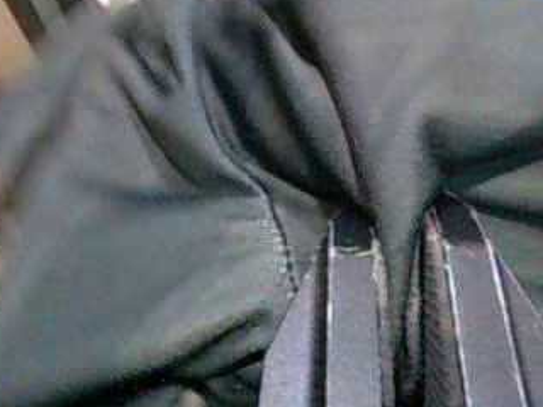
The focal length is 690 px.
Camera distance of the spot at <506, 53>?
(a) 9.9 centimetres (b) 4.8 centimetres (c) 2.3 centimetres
(a)
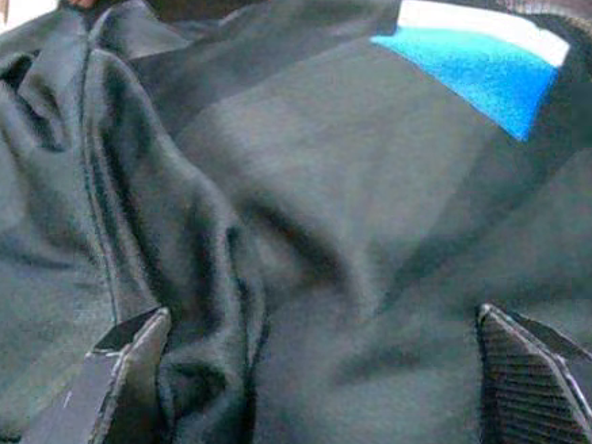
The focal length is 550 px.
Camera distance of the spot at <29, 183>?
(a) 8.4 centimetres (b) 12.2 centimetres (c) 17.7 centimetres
(b)
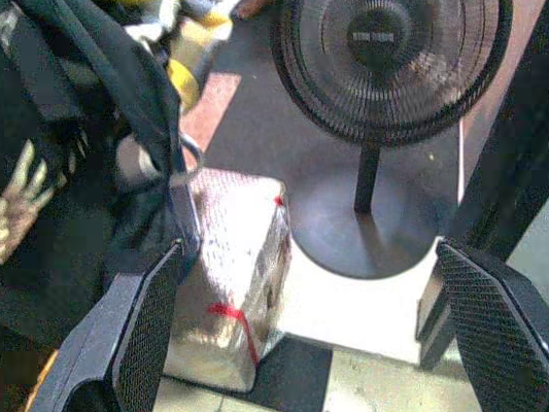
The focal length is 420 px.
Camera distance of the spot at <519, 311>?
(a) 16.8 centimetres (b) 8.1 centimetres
(b)
